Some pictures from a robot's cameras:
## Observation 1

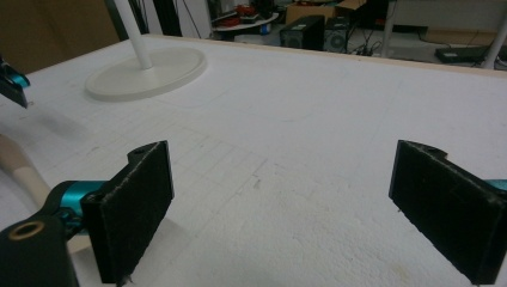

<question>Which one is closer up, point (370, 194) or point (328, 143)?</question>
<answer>Looks like point (370, 194).</answer>
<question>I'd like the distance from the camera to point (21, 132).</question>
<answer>Approximately 348 mm.</answer>
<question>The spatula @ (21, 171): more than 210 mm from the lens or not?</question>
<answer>Yes</answer>
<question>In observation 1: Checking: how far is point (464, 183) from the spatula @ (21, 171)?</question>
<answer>~363 mm</answer>
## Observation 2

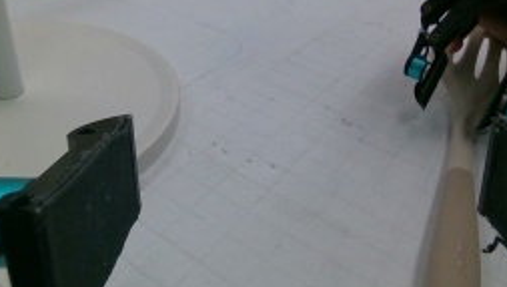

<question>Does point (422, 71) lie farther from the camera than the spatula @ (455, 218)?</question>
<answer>Yes</answer>
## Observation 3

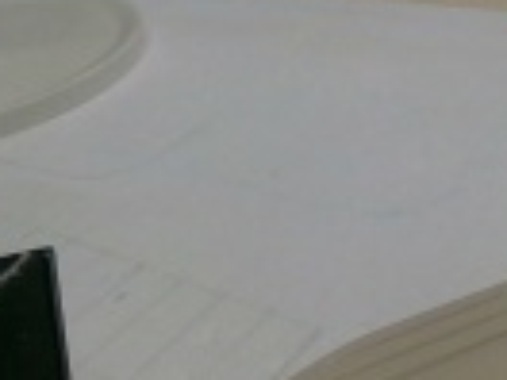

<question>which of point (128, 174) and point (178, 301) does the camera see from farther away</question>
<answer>Probably point (128, 174).</answer>
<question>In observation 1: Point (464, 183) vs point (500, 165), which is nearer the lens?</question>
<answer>Point (464, 183) is nearer.</answer>
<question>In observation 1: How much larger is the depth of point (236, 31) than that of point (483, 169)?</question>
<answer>by 2734 mm</answer>
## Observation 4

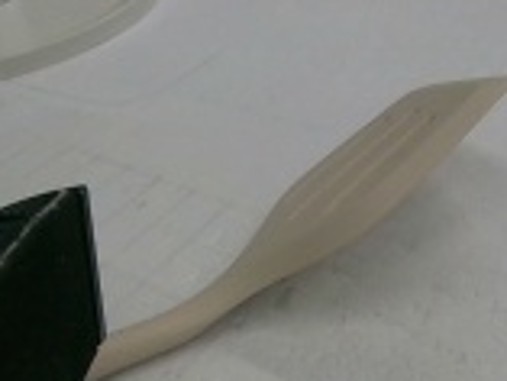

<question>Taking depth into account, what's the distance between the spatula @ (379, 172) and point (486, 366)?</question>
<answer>My estimate is 63 mm.</answer>
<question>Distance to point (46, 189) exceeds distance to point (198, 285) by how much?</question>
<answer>I'd say 65 mm.</answer>
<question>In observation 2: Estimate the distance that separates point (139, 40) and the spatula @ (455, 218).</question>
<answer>255 mm</answer>
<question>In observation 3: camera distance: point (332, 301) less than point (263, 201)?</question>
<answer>Yes</answer>
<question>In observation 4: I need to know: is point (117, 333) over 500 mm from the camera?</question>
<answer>No</answer>
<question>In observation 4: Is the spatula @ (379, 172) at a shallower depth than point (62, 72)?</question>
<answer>Yes</answer>
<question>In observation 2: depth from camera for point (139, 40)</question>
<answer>339 mm, roughly.</answer>
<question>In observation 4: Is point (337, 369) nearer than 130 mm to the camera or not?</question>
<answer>No</answer>
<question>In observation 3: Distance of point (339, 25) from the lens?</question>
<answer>That's 477 mm.</answer>
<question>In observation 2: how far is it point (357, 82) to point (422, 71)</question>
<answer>Just about 60 mm.</answer>
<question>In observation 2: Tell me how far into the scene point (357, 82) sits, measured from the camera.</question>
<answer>Looks like 345 mm.</answer>
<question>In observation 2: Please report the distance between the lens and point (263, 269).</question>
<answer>The camera is 201 mm from point (263, 269).</answer>
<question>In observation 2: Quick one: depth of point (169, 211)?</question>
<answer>About 222 mm from the camera.</answer>
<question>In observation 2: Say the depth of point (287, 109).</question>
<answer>Depth: 305 mm.</answer>
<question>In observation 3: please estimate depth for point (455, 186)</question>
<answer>I'd estimate 311 mm.</answer>
